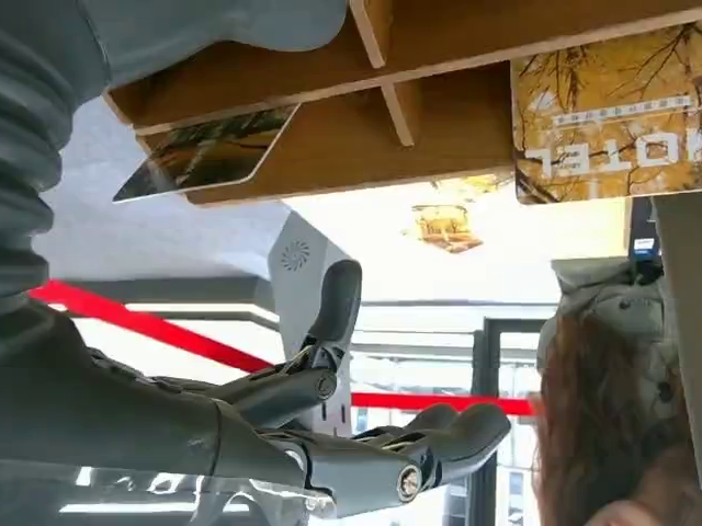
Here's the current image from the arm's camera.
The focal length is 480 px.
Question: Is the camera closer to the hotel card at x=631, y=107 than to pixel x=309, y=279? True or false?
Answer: true

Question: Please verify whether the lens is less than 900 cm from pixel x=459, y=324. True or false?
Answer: true

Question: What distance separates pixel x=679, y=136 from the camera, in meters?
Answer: 0.113 m

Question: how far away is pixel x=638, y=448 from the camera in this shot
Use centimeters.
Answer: 64.2 cm

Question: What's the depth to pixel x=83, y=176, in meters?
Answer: 2.320 m

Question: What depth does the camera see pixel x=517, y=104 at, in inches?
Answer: 5.2 in

